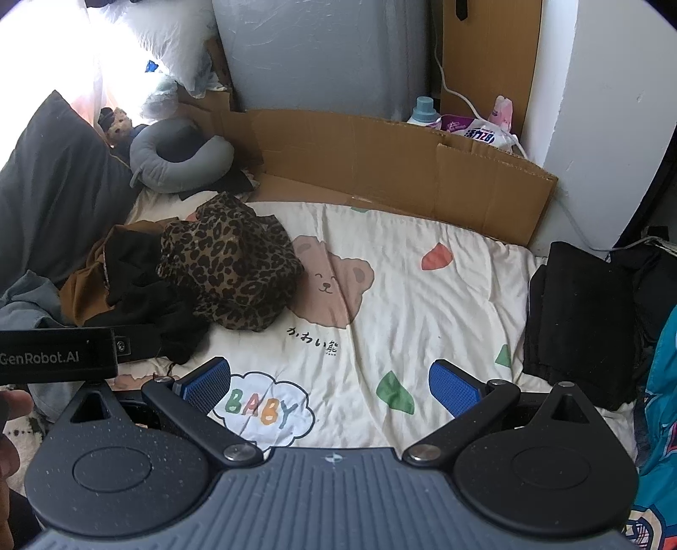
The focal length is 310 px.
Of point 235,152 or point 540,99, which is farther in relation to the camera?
point 235,152

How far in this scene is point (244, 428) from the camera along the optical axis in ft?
1.54

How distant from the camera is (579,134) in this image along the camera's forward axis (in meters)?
0.38

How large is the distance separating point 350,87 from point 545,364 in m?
0.68

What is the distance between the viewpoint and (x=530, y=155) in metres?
0.56

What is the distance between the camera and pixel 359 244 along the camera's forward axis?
671mm

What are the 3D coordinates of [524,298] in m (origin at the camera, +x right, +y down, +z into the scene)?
(0.364, 0.025, 0.535)

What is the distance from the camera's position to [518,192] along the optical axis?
510 mm

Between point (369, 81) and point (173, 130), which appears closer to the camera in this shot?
point (369, 81)

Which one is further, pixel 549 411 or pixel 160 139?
pixel 160 139

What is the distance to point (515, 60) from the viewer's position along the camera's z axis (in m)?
0.55

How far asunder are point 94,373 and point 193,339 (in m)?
0.48

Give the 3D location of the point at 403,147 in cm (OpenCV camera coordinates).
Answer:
(13.9, -29.1, 60.3)

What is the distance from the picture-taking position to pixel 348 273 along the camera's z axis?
629mm

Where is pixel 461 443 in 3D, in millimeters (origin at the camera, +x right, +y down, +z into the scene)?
(28, 36, 61)

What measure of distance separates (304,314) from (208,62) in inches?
27.63

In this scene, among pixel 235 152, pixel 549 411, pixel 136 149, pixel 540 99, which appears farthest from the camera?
pixel 235 152

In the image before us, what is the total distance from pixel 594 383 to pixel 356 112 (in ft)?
2.43

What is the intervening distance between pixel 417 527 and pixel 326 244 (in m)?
0.65

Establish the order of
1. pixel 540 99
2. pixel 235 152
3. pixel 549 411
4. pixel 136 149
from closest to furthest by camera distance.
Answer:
pixel 549 411, pixel 540 99, pixel 136 149, pixel 235 152

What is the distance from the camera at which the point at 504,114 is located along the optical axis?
1.930 feet

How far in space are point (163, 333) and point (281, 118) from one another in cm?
57.2

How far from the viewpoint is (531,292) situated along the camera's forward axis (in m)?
0.53
